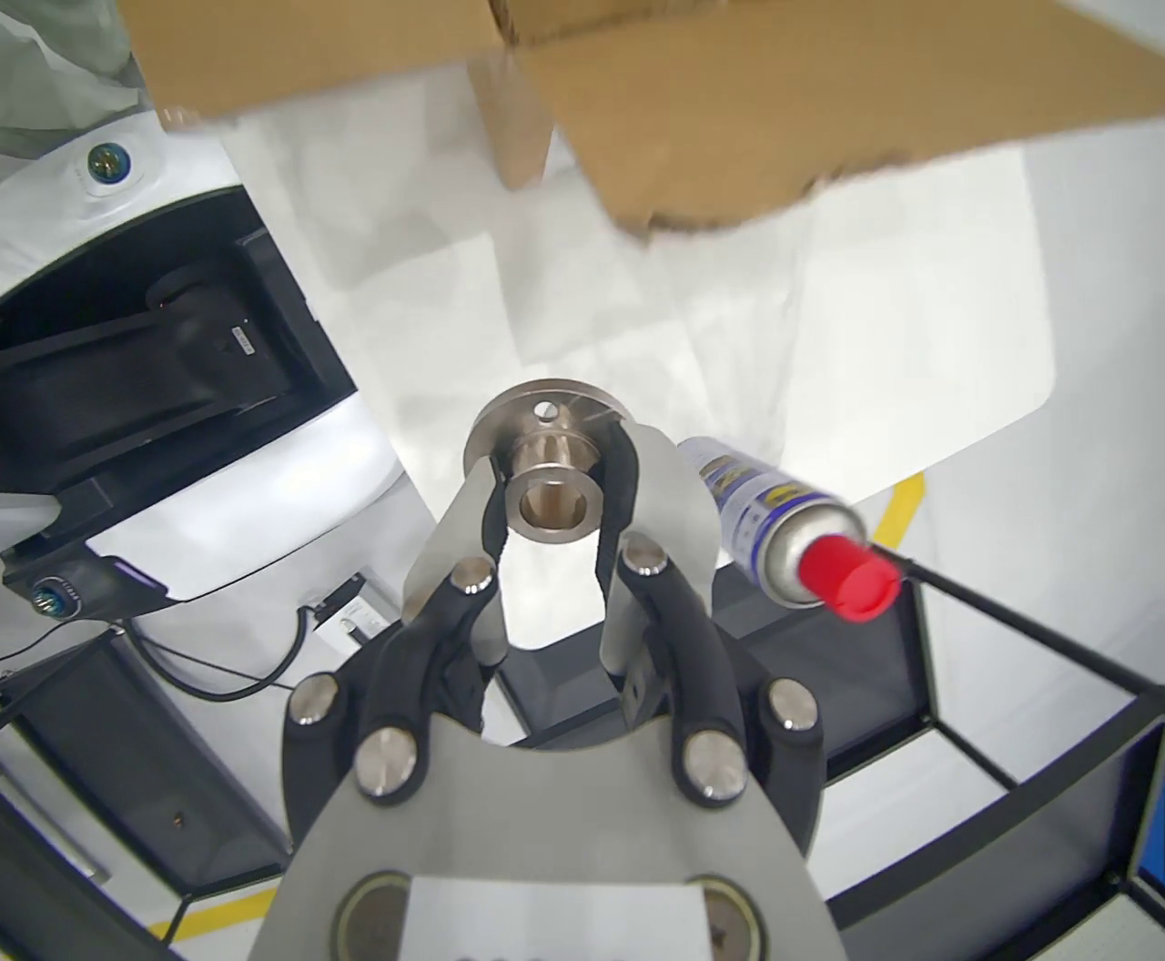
Input: Which word wrongly describes where the red cap seen at (x=856, y=581) is relative to the metal flanged bushing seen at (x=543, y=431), right or left? Format: JSON
Output: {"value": "left"}
Input: Sweeping sideways from the photo's centre, which direction gets you to the red cap seen at (x=856, y=581) before you hit the edge, left or right? Format: JSON
Output: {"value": "right"}
Input: If the red cap seen at (x=856, y=581) and the metal flanged bushing were lined up directly in front of the lens without changing how far each is from it, which would stay fully visible, the red cap seen at (x=856, y=581) or the metal flanged bushing? Format: JSON
Output: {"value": "the metal flanged bushing"}
Input: If you slide a sheet of paper down over the printed photo from its top edge, which of the metal flanged bushing or the red cap seen at (x=856, y=581) gets hidden first? Format: JSON
Output: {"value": "the metal flanged bushing"}
